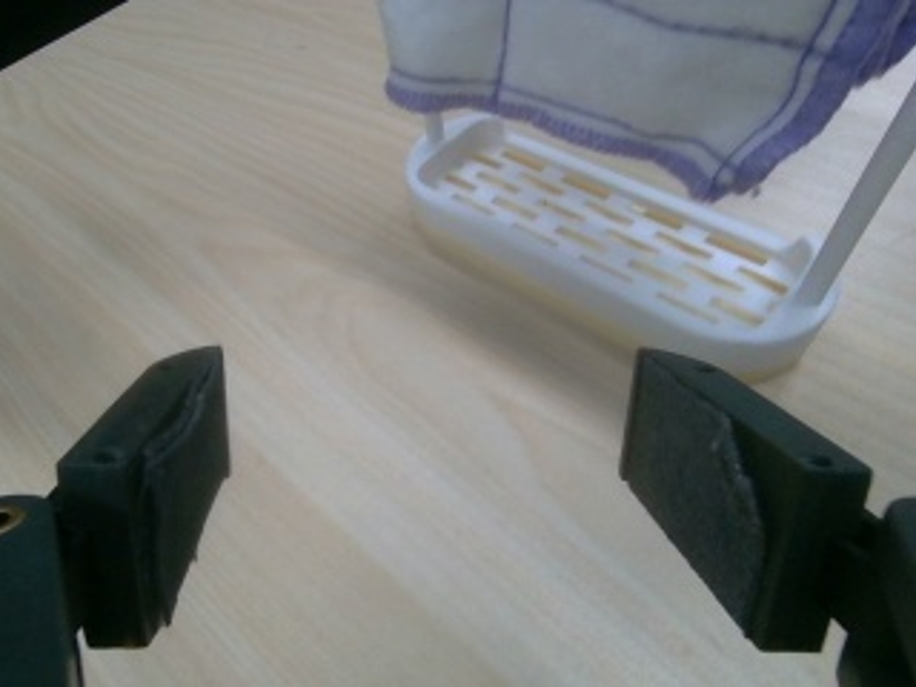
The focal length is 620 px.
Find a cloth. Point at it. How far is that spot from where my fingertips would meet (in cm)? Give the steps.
Where the fingertips would meet: pixel (417, 379), depth ≈ 11.2 cm
Cloth: pixel (691, 84), depth ≈ 15.3 cm
Forward = object depth - fingertip depth = 15.3 - 11.2 = 4.1 cm
Right of the fingertips ≈ 7.1 cm
Down from the fingertips ≈ -7.1 cm
Straight-line distance = √(forward² + right² + down²) = √(4.1² + 7.1² + (-7.1)²) = 10.8 cm
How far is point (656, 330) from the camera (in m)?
0.203
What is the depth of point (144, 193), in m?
0.328
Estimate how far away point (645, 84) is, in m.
0.161
